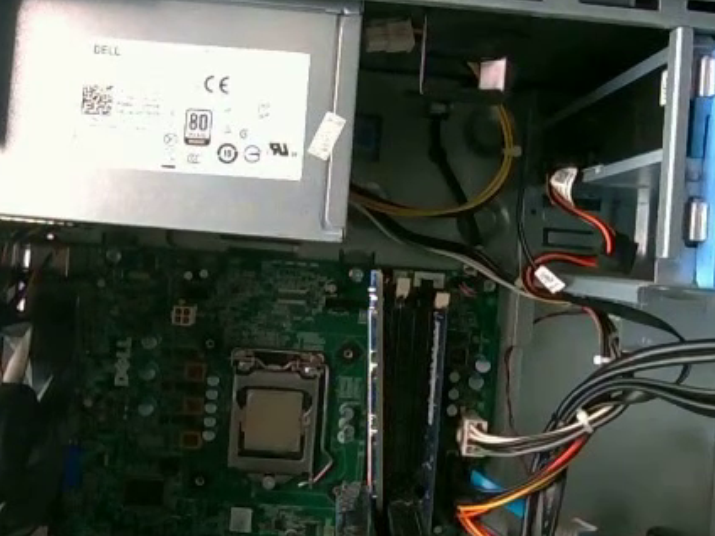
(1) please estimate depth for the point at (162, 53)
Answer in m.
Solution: ~0.218 meters
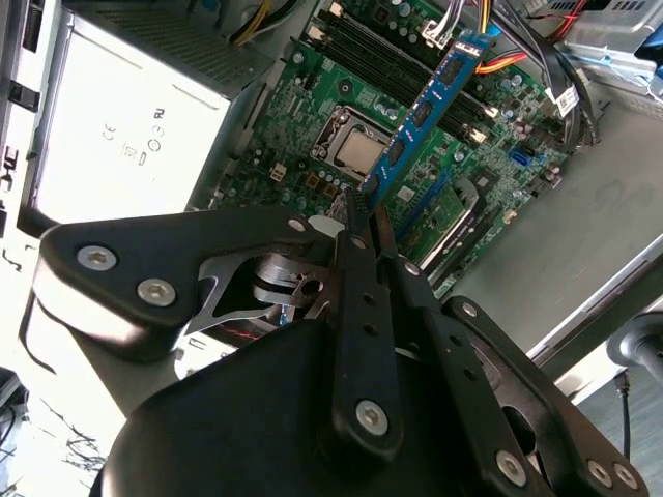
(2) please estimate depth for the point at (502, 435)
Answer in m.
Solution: ~0.074 meters
